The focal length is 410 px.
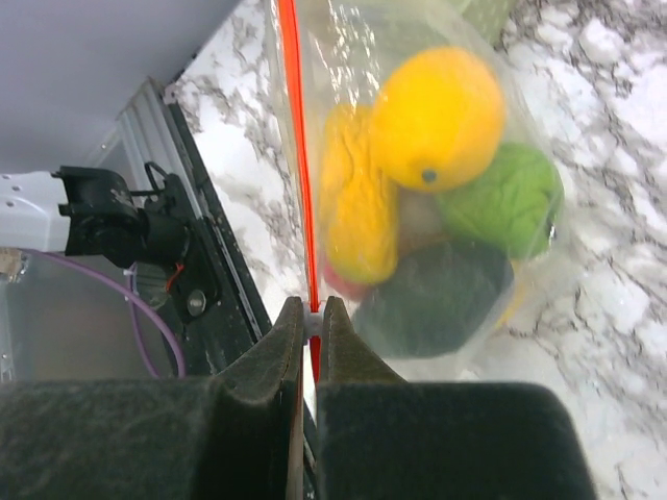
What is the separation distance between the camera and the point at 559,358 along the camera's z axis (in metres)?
0.279

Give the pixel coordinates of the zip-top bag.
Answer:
[344, 53]

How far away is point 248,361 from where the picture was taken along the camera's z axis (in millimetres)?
87

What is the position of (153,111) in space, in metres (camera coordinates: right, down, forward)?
(-0.272, -0.209, 0.606)

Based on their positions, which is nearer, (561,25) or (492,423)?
(492,423)

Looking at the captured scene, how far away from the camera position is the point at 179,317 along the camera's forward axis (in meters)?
0.487

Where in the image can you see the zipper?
[303,177]

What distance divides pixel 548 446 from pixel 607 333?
29.0 centimetres

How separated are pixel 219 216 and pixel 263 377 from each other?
439 mm

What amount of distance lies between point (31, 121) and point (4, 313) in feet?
1.247

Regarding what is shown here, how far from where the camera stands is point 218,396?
3.7cm

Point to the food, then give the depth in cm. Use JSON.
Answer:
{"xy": [438, 116], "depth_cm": 19.9}

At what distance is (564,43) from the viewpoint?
31.1 cm

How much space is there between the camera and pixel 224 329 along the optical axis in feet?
1.479

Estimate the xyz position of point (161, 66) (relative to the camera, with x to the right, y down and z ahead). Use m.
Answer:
(-0.266, -0.282, 0.615)

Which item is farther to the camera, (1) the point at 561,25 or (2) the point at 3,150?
(2) the point at 3,150

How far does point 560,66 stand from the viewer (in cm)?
31.0

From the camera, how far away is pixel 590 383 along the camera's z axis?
0.877ft

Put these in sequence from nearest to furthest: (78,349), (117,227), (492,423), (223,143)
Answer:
1. (492,423)
2. (117,227)
3. (223,143)
4. (78,349)

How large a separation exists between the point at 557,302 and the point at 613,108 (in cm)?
14.3
